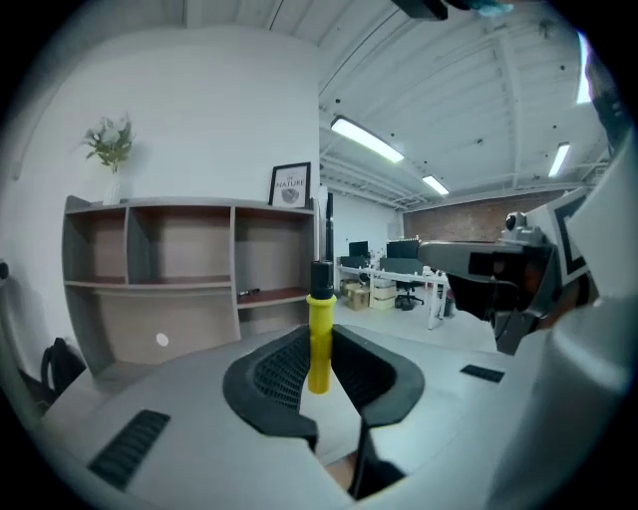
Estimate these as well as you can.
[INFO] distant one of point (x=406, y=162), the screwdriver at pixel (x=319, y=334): point (x=406, y=162)
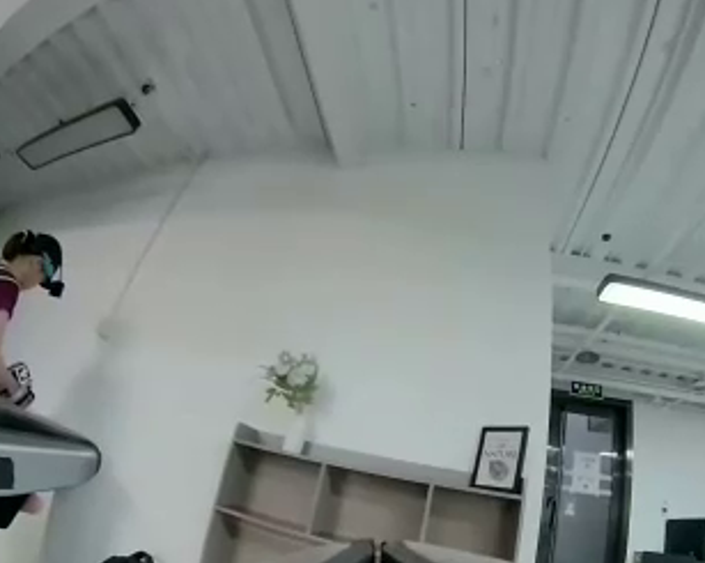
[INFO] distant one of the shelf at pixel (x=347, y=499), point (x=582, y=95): point (x=582, y=95)
